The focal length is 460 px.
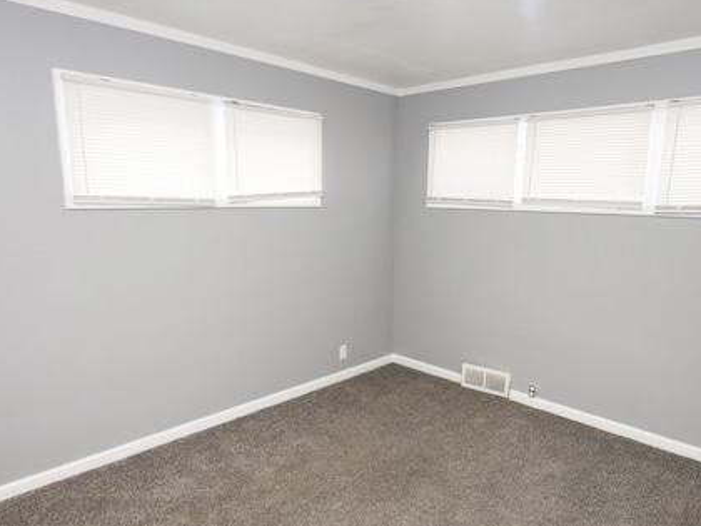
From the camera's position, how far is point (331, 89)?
3.65 metres

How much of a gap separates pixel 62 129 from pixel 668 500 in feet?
12.2

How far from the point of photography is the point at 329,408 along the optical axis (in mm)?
3484

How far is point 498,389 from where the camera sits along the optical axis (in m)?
3.64

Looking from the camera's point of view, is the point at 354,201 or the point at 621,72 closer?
the point at 621,72

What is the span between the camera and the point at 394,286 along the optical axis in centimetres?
434

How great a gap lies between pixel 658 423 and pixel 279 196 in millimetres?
2991

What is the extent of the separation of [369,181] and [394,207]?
1.27 ft

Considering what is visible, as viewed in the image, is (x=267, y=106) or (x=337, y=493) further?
(x=267, y=106)

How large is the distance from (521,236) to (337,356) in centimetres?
180

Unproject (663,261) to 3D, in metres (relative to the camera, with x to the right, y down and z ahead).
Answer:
(1.95, -0.01, 2.81)

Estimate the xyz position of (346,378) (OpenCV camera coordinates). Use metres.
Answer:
(-0.03, 1.03, 4.03)

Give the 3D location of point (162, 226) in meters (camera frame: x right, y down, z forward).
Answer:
(-1.12, -0.21, 2.84)

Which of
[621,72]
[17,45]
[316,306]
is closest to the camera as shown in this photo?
[17,45]

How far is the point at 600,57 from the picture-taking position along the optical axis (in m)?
2.98

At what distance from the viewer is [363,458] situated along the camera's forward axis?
2.80m

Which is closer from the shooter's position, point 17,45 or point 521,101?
point 17,45

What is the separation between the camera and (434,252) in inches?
158

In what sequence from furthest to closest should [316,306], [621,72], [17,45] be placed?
[316,306]
[621,72]
[17,45]

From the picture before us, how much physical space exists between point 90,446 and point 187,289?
3.45ft

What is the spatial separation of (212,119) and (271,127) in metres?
0.44

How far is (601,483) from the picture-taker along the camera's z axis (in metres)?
2.52

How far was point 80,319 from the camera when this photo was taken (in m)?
2.57
